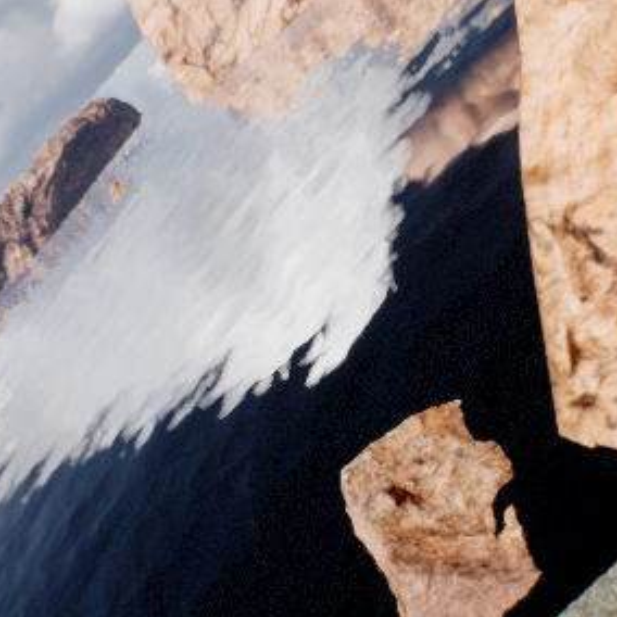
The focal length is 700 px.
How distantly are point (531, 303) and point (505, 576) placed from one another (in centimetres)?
1622

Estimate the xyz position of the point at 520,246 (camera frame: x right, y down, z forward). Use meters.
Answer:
(13.28, -3.79, 43.35)

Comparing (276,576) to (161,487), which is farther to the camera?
(161,487)

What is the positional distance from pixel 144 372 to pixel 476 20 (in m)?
50.6

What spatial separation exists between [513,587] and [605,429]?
7952mm

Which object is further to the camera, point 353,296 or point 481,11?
point 481,11

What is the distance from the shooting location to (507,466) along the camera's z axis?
3307 centimetres

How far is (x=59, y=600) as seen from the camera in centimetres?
5703

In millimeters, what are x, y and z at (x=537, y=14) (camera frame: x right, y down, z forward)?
(9588, -12196, 29375)

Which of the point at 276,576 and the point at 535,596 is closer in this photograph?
the point at 535,596

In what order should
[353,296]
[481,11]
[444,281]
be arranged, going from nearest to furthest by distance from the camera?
[444,281] → [353,296] → [481,11]

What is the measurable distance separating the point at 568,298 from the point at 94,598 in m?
42.7

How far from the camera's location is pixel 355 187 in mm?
67116

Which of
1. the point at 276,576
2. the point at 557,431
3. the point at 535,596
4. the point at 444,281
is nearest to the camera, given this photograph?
the point at 535,596

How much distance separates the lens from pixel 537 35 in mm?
29870

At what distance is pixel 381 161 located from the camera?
66619mm

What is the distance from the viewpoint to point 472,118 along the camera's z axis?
58.9 metres

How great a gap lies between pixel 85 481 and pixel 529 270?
48.9m

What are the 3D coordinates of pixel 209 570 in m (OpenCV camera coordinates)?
(-6.42, 17.24, 44.98)

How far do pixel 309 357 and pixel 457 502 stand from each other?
71.5ft

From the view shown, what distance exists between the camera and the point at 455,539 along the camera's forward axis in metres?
31.7

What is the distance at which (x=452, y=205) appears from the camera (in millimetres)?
52253

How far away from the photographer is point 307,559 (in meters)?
39.0
